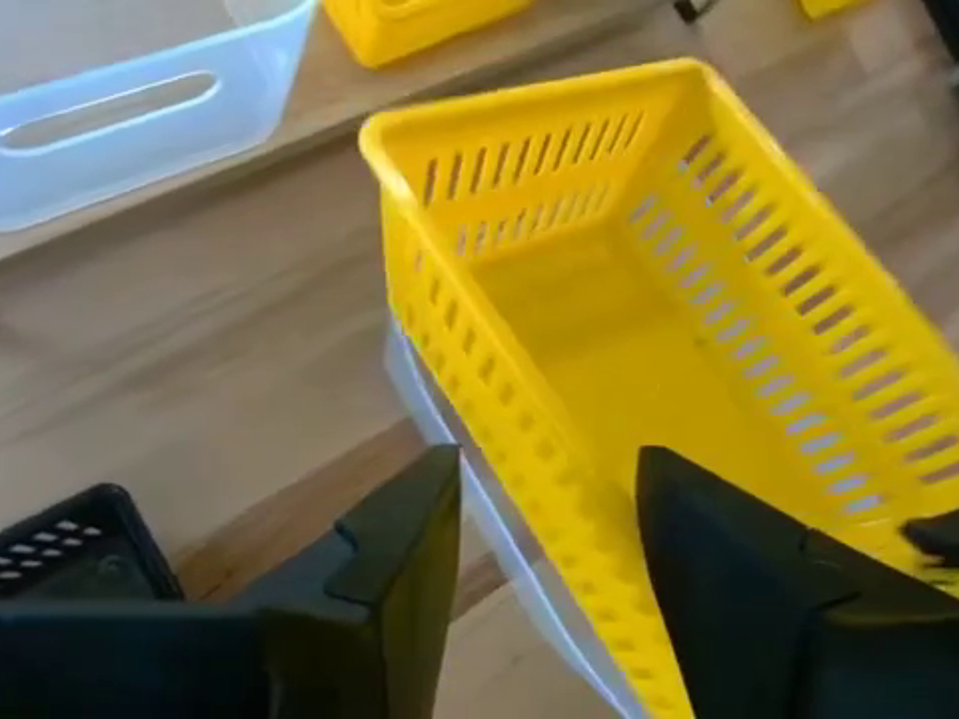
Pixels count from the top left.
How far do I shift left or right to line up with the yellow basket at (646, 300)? 45 millimeters to the right
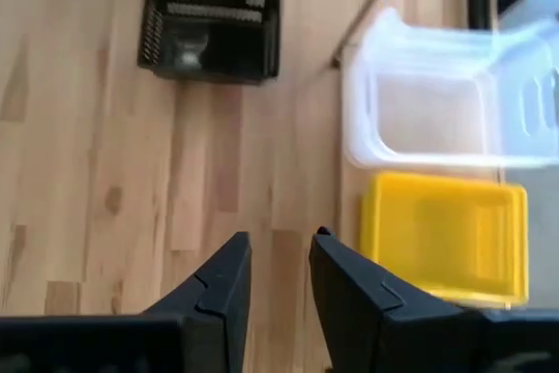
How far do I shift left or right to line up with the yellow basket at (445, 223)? 226 millimeters to the right
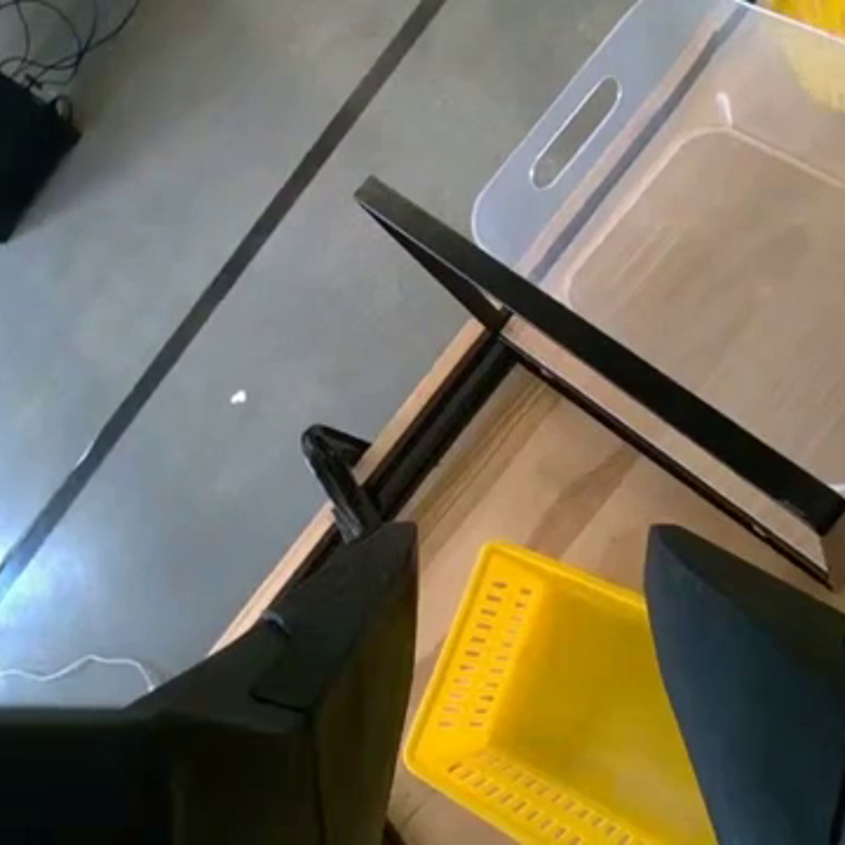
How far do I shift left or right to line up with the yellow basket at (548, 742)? 25 millimeters to the right
